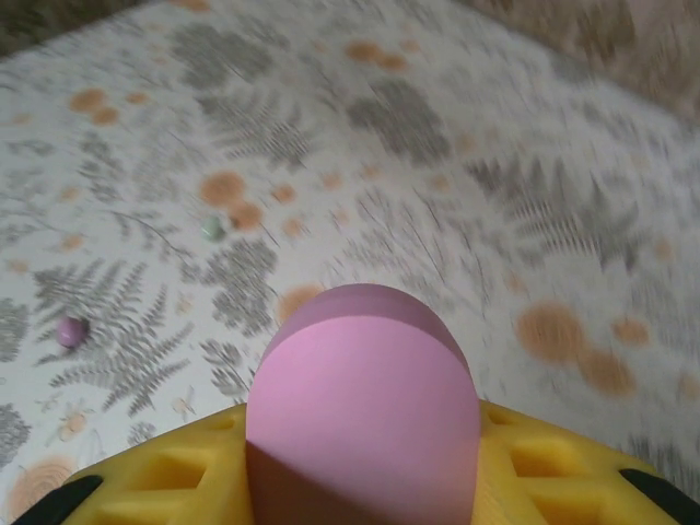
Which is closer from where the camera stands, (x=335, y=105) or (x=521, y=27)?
(x=335, y=105)

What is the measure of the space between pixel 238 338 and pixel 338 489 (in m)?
0.25

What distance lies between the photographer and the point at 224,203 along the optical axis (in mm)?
371

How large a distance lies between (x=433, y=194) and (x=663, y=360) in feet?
0.67

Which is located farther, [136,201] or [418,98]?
[418,98]

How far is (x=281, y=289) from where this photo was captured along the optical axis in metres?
0.32

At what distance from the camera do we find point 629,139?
395 mm

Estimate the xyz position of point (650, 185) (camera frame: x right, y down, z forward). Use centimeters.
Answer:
(25.6, -6.6, 36.4)

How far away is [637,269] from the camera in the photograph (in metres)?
0.32

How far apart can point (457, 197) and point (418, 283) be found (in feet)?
0.30

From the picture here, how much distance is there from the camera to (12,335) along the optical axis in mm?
313

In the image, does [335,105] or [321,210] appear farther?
[335,105]

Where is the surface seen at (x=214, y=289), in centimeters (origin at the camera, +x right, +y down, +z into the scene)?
(-10.6, 2.1, 32.6)

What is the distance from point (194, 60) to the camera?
19.27 inches

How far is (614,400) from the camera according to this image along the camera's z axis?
27.1 cm

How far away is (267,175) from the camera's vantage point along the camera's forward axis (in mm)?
387

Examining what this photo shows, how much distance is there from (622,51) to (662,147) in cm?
13.4

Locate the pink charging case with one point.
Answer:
(365, 405)
